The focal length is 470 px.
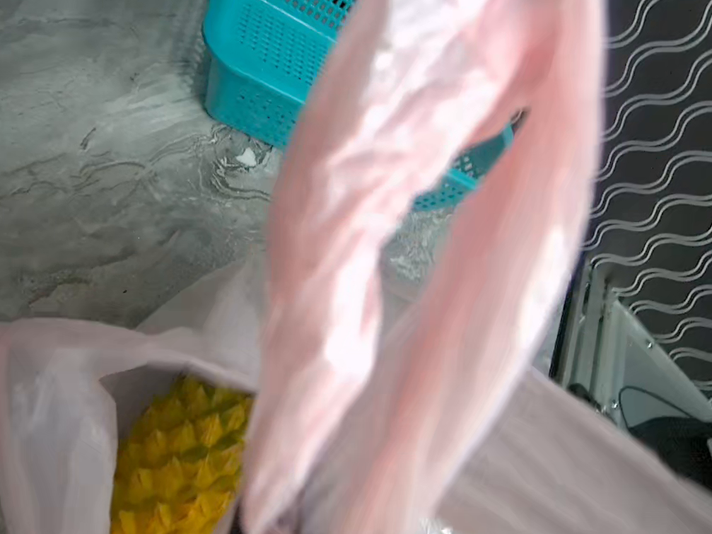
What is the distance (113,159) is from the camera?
35.7 centimetres

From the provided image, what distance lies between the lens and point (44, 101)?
1.103ft

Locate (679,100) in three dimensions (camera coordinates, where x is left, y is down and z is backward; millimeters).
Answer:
(-358, -180, -561)

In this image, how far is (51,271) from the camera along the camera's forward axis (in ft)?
1.01

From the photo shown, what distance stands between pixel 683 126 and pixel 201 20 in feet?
1.83

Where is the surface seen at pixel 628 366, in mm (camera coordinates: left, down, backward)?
(-350, 113, -704)

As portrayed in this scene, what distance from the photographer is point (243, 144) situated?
441 mm

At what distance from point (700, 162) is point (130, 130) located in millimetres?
627

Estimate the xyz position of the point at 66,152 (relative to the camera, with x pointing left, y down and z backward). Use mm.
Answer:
(227, -83, -336)

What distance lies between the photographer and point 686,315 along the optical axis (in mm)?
729

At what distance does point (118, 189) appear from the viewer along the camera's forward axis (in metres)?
0.35

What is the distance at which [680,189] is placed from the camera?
0.62 metres

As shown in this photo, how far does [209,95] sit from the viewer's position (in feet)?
1.28

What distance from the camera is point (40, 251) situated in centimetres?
30.7
